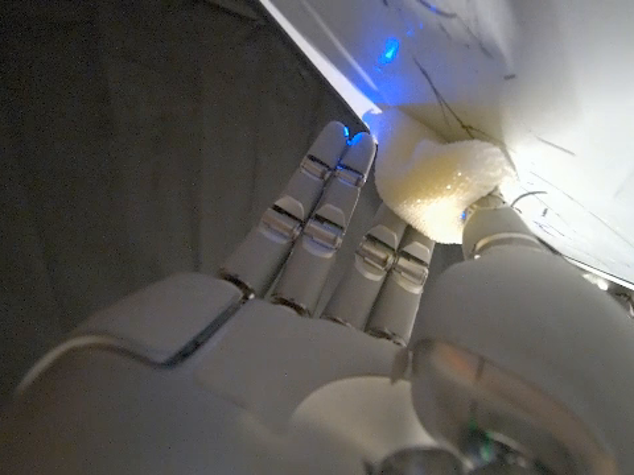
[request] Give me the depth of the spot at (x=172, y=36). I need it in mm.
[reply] 424 mm
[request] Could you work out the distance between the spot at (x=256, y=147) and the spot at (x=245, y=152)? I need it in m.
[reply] 0.022 m
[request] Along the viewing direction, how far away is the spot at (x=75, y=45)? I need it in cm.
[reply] 39.5 cm
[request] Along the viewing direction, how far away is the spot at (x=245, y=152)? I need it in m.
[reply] 0.529 m
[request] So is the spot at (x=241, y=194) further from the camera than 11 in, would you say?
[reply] yep
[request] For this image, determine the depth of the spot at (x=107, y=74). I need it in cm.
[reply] 41.7 cm
